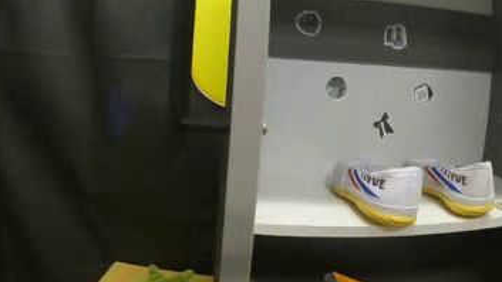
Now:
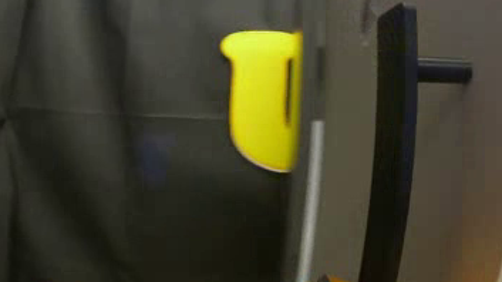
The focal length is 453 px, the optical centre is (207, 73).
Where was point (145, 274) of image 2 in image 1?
[109, 206]
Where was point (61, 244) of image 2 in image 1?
[33, 178]
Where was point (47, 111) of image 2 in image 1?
[22, 56]
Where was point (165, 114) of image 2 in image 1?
[131, 57]
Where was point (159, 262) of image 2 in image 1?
[124, 196]
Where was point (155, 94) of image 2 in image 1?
[122, 38]
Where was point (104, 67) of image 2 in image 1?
[76, 14]
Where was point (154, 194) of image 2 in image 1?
[120, 131]
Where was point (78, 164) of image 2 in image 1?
[51, 104]
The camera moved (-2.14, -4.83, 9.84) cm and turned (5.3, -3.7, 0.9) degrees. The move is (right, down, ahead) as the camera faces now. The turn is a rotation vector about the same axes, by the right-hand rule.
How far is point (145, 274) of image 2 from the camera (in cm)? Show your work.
In image 1: (109, 206)
Lens distortion: too large to triangulate
Depth ≈ 102.2 cm
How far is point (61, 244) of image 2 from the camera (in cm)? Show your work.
In image 1: (33, 178)
Lens distortion: too large to triangulate
Depth ≈ 108.1 cm
